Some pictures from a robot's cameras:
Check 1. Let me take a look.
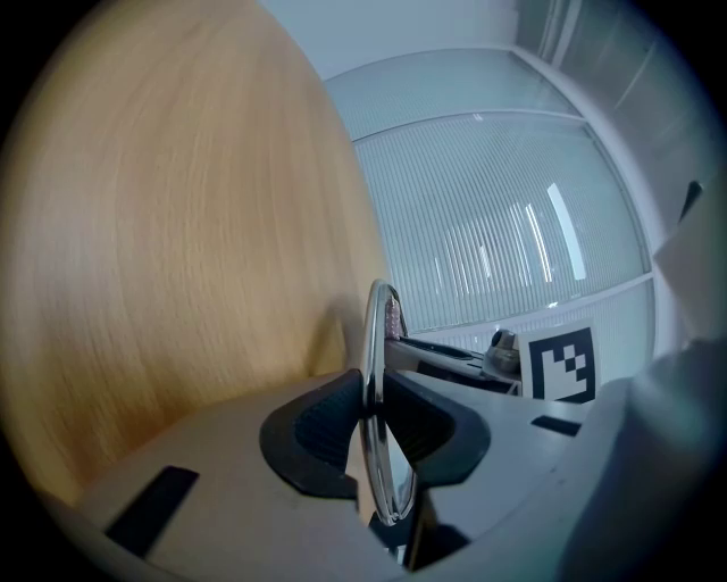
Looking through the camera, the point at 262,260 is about 11.0 cm away.
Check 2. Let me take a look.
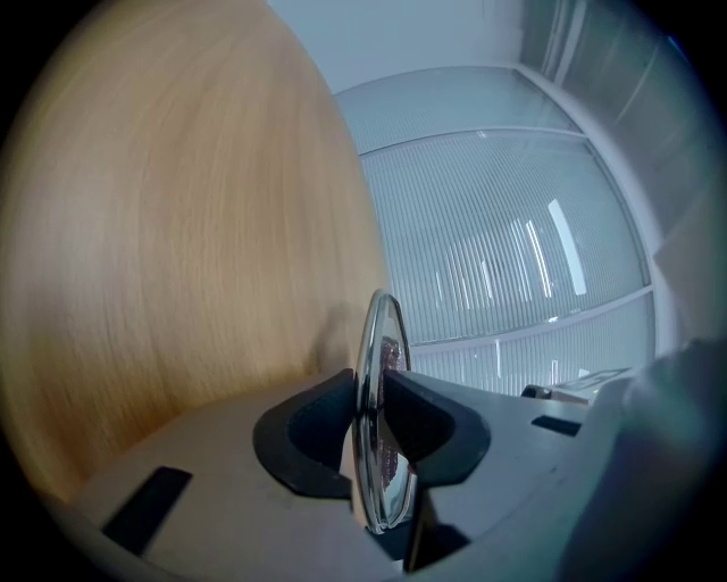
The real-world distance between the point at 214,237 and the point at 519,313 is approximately 85.6 cm.
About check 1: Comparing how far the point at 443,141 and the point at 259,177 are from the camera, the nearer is the point at 259,177.
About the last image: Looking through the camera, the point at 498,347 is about 56.1 cm away.
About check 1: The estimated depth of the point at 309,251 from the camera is 17.1 cm.
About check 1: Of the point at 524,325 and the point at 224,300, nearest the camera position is the point at 224,300.
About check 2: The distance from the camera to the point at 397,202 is 75.0 cm.
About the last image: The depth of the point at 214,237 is 7.4 cm.
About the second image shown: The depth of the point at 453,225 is 66.4 cm.
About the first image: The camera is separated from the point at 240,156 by 9.1 cm.
